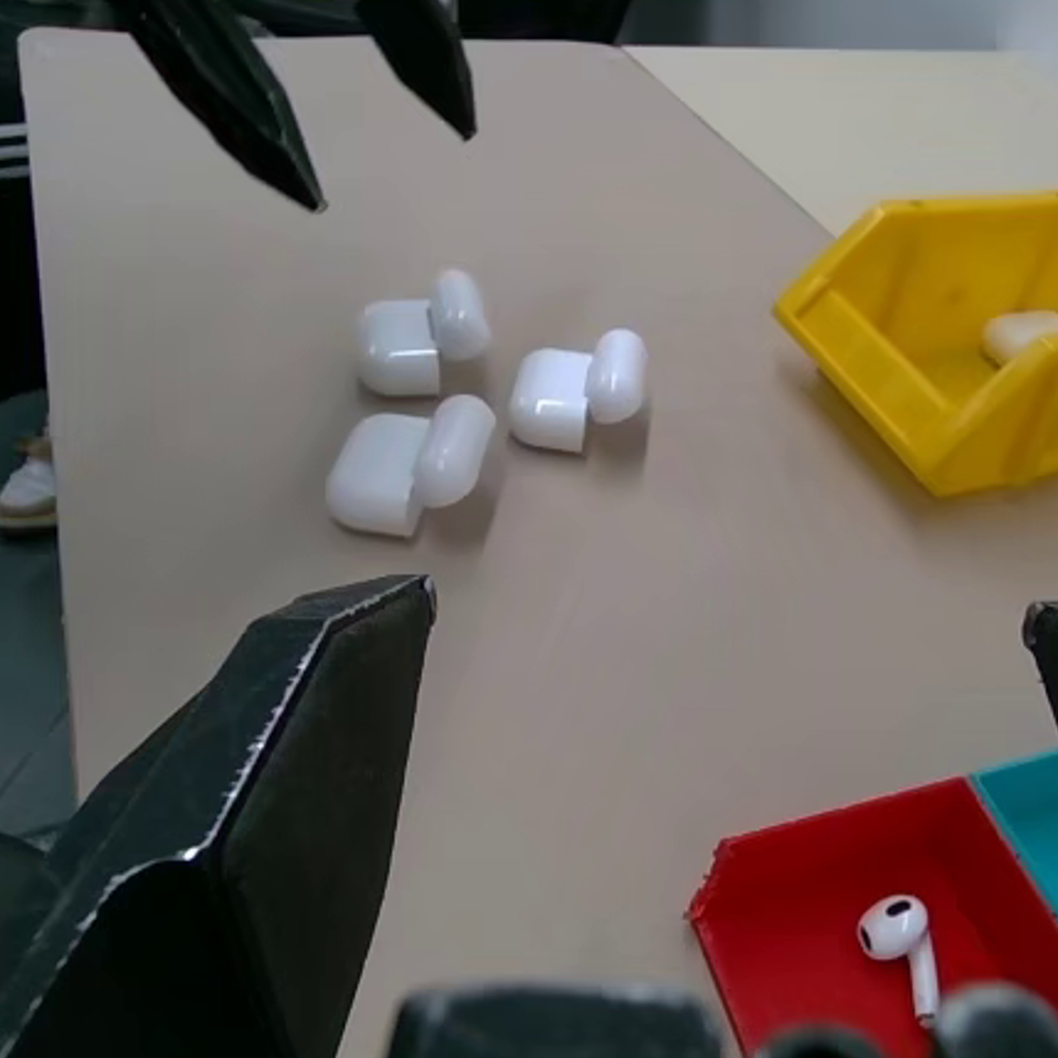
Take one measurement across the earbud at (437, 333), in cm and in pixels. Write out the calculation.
True size ≈ 5.1 cm
Opposite edges: (359, 369), (483, 313)
Size in pixels = √((483 − 359)² + (369 − 313)²) = 136 px
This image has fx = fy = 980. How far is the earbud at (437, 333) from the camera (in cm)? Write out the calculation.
Depth = focal length × true size ÷ size in pixels = 980 × 5.1 ÷ 136 = 36.8 cm
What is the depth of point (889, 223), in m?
0.396
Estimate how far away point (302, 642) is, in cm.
7.2
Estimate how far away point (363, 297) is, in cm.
41.0
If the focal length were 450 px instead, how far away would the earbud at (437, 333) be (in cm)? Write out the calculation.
Depth = focal length × true size ÷ size in pixels = 450 × 5.1 ÷ 136 = 16.9 cm
